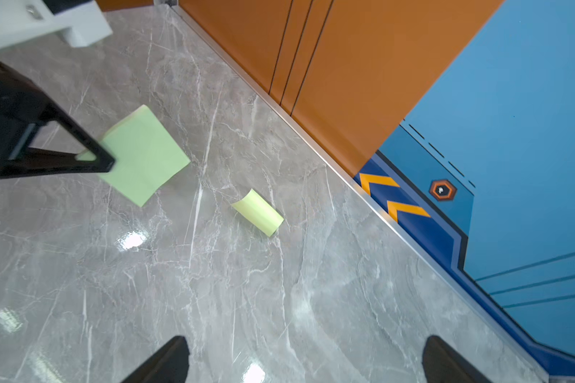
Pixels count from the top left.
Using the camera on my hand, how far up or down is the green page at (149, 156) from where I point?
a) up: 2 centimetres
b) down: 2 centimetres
a)
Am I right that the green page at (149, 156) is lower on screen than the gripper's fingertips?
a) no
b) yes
a)
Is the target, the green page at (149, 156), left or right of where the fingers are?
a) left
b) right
a)
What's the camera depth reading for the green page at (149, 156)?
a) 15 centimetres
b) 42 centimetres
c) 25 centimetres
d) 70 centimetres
c)
